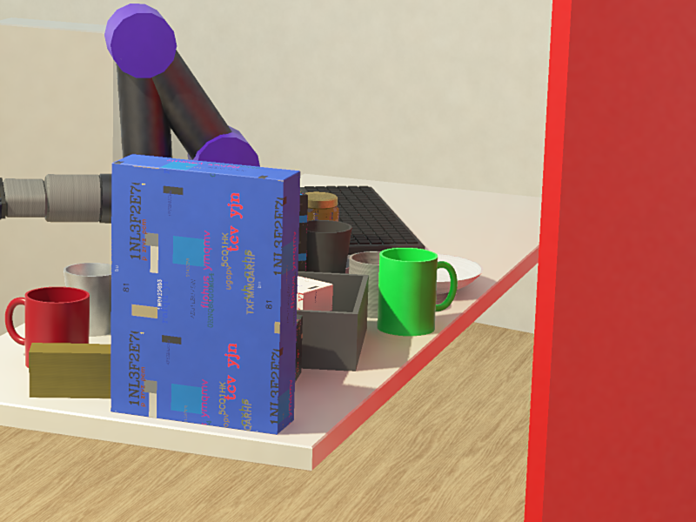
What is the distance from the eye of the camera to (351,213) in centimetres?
347.9

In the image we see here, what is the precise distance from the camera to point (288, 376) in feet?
8.03

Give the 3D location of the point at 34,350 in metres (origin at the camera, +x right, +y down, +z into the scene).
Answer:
(-0.373, 0.106, 2.534)

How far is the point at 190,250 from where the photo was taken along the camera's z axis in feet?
7.92

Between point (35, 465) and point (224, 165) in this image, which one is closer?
point (224, 165)

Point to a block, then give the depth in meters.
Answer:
(70, 371), 2.533 meters

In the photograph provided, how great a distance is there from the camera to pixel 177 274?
2.43 meters

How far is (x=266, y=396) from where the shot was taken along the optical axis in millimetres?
2426

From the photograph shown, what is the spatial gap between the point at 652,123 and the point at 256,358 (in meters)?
0.63

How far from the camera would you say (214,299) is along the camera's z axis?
242.0 cm

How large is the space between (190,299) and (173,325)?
40 mm

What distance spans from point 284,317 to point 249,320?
40 mm

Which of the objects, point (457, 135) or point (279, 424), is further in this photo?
point (457, 135)

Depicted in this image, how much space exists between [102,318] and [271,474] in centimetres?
212.0

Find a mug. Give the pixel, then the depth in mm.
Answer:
(51, 317), 2618 mm

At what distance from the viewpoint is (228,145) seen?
291.7 cm

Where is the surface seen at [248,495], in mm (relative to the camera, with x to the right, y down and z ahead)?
(-221, 521, 4732)

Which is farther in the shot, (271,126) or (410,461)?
(271,126)

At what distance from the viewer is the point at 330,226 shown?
9.882ft
